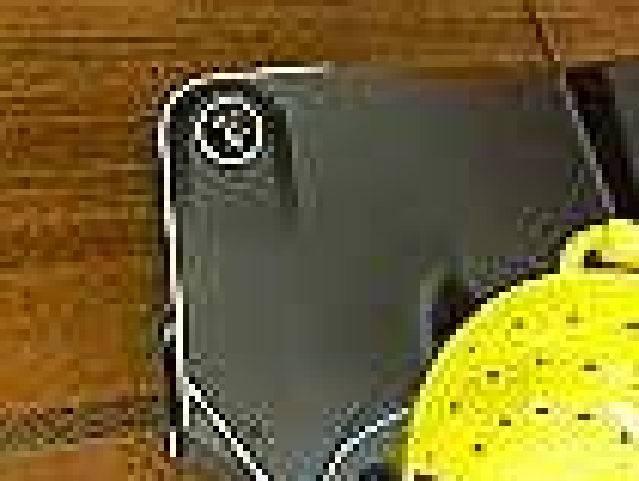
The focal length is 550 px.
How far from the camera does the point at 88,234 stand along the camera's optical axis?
67.8cm

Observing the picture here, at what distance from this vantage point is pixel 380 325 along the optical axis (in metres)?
0.403

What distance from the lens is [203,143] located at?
17.42 inches

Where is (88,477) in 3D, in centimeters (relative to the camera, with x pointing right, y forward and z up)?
(-27.7, 64.4, -28.4)

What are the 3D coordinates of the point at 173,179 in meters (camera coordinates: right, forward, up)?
(-0.115, 0.431, 0.048)

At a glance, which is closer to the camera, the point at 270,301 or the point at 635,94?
the point at 270,301

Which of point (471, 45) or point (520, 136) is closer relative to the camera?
point (520, 136)

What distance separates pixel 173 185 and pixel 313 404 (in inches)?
7.77

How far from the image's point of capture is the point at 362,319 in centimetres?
40.2

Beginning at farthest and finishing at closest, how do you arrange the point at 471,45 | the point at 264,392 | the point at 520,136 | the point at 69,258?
the point at 471,45 > the point at 69,258 > the point at 520,136 > the point at 264,392

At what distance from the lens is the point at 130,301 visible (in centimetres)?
67.9

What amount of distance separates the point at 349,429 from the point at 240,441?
0.074 m

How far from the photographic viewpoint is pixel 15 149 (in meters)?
0.672

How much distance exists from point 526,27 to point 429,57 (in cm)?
16.9

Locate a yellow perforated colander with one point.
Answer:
[617, 404]

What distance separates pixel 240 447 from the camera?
35.8 cm

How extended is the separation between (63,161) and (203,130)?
1.073 feet

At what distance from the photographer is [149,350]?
0.676m
